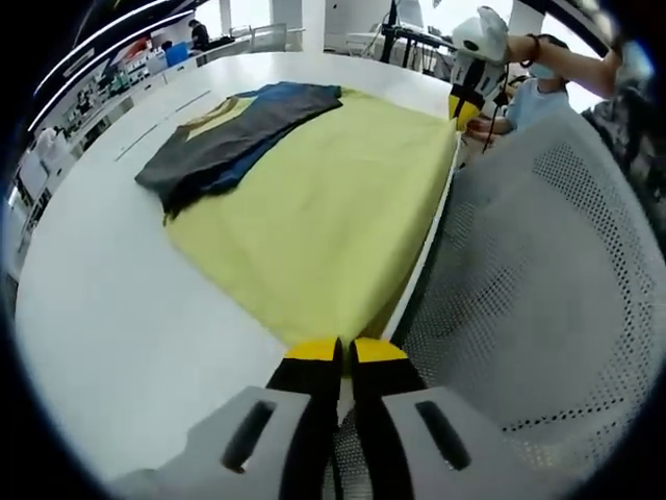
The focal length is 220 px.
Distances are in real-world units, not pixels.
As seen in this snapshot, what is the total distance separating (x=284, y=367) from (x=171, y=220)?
19.1 centimetres

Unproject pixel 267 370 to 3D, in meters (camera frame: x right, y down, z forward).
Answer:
(-0.048, 0.080, 0.119)

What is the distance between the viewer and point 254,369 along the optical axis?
11.8cm

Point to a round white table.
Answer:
(113,324)

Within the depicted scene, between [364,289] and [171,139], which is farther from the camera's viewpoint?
[171,139]

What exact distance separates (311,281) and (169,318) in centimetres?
12.2

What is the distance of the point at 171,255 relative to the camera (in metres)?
0.153

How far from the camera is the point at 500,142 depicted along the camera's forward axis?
7.03 inches

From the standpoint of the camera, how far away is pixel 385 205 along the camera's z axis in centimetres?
17.6

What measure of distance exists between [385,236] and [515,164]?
15.5cm

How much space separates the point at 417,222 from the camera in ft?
0.534

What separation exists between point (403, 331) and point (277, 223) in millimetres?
128

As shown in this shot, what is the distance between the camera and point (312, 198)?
0.614ft

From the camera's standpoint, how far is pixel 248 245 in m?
0.161

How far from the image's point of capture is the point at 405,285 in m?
0.152

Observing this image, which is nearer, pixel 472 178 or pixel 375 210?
pixel 375 210

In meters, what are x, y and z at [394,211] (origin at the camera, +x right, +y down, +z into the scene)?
(0.041, -0.026, 0.169)

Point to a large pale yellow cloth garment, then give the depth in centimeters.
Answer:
(333, 199), 18.5 centimeters
